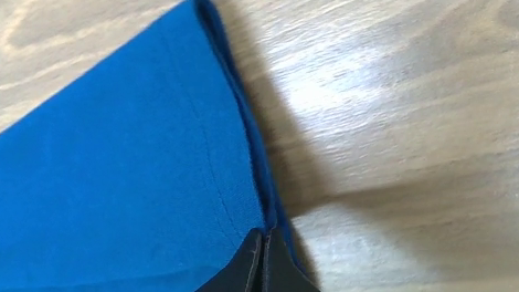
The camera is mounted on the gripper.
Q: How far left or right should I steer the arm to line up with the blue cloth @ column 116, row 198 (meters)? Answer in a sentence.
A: Centering the tool tip on the blue cloth @ column 116, row 198 calls for a sideways translation of 0.074 m to the left.
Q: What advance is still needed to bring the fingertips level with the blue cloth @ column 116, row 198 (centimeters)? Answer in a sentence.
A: Moving straight along its axis, the tool tip reaches the level of the blue cloth @ column 116, row 198 after 4.8 cm.
